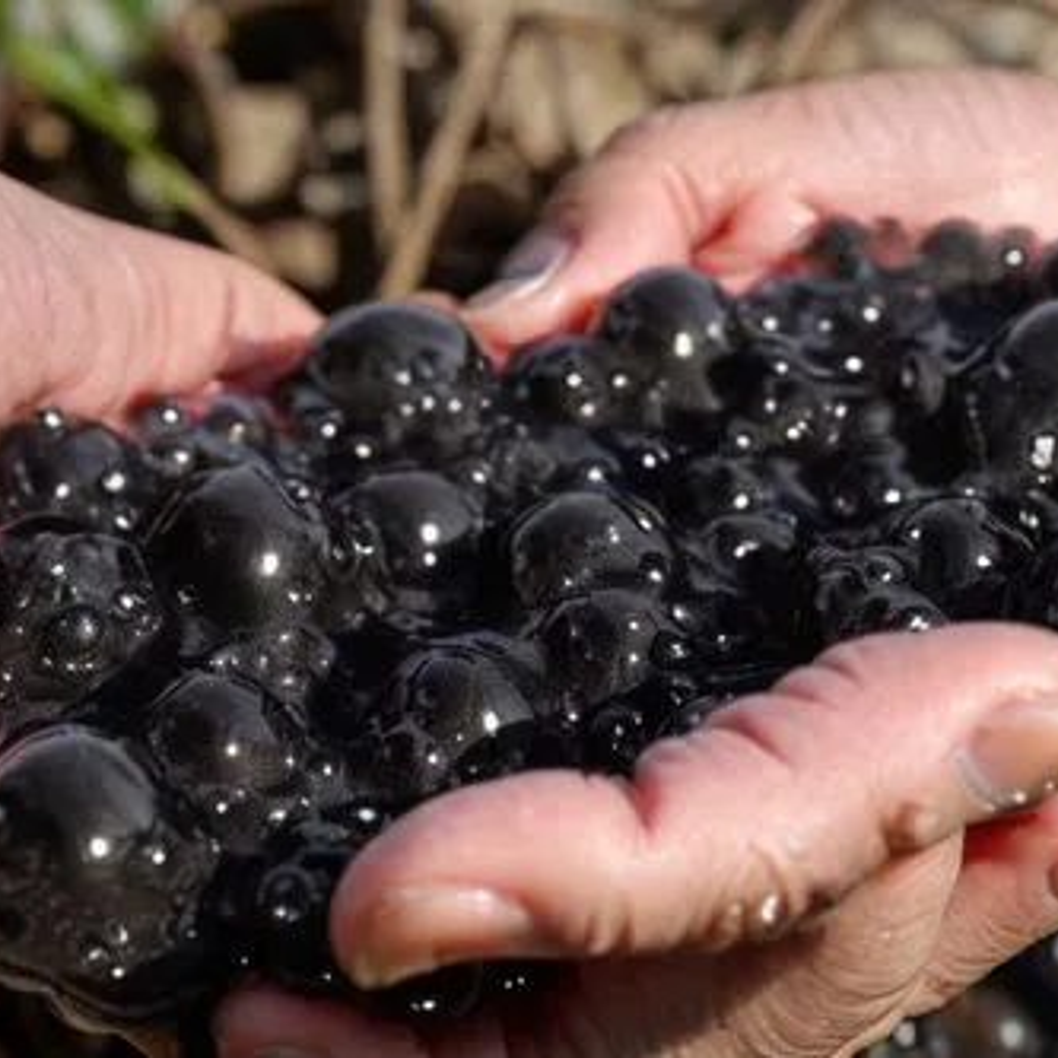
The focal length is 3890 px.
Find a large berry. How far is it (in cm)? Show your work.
Location: (87, 878)
Edge pixels: (1, 757), (179, 1008)
Apparent size = sqrt((179 - 1)^2 + (1008 - 757)^2) = 308 px
Actual size ≈ 3.1 cm
Depth = focal length * actual size / apparent size = 3890 * 3.1 / 308 = 39.2 cm
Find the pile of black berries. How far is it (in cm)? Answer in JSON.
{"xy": [621, 567], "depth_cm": 43.4}
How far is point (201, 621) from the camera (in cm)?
43.5
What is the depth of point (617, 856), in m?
0.368
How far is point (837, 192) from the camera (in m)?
0.543
